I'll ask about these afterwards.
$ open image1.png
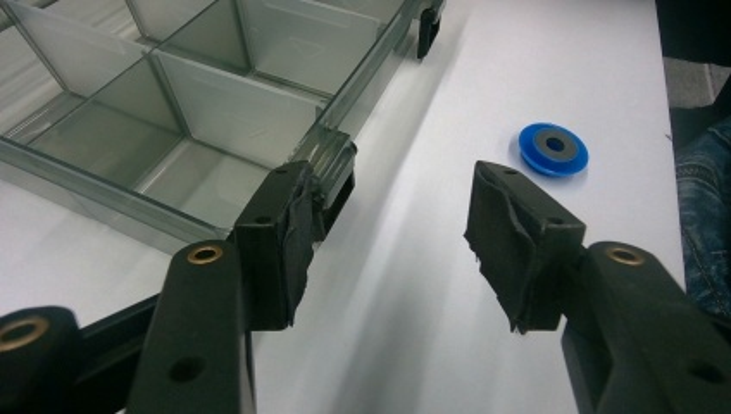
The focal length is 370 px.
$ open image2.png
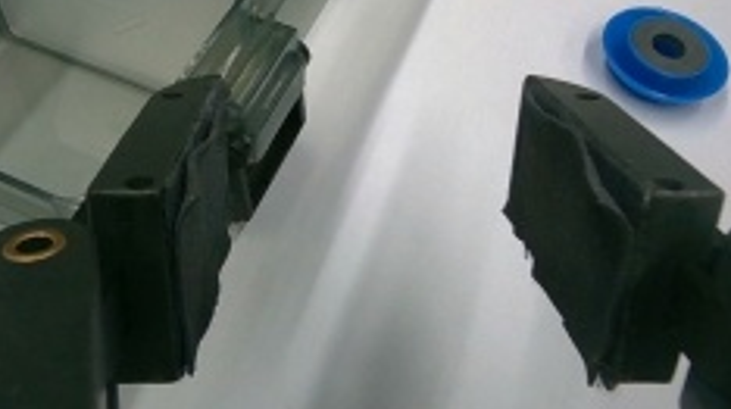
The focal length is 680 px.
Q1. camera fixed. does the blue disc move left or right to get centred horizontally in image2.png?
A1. left

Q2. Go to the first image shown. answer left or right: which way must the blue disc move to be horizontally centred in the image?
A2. left

